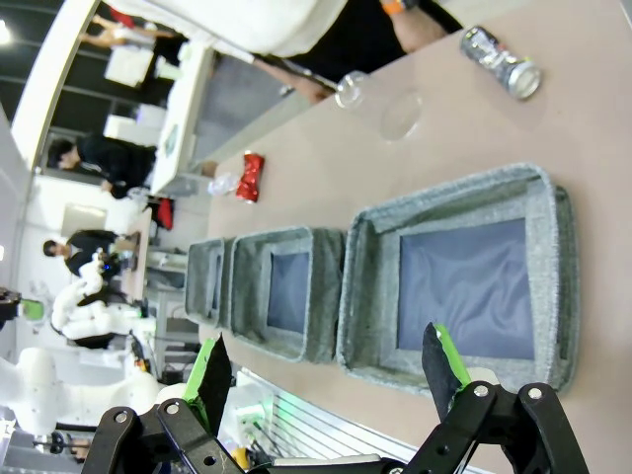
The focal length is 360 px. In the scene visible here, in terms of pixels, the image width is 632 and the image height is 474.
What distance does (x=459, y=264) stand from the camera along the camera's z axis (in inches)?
16.34

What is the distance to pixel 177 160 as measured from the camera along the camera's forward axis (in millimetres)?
1831

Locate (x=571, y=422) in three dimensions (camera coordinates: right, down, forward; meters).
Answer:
(0.266, 0.182, 0.270)

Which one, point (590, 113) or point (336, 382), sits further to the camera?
point (336, 382)

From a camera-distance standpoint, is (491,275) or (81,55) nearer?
(491,275)

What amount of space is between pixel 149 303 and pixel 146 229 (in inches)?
23.95

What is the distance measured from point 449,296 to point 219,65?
5152mm

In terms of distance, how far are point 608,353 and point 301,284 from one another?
531 mm

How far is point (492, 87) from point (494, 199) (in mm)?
166

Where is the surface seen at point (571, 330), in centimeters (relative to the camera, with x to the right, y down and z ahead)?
(26.1, 8.6, 29.3)

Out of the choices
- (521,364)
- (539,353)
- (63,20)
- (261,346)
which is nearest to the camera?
(539,353)

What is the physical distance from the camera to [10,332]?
3598 mm

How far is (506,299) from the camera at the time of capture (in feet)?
1.173

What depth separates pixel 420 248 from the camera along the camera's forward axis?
467 mm

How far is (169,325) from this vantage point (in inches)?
97.71

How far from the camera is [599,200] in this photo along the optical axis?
0.933ft

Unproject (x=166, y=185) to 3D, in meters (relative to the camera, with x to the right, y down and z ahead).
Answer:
(-0.856, -0.349, 1.976)

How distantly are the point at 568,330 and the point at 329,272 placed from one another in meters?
0.359

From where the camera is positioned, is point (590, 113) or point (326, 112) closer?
point (590, 113)

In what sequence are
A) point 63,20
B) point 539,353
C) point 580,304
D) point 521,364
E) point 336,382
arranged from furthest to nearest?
point 63,20
point 336,382
point 521,364
point 580,304
point 539,353

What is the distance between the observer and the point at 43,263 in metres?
4.197

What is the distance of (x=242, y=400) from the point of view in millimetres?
989

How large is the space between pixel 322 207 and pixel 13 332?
5.237 metres
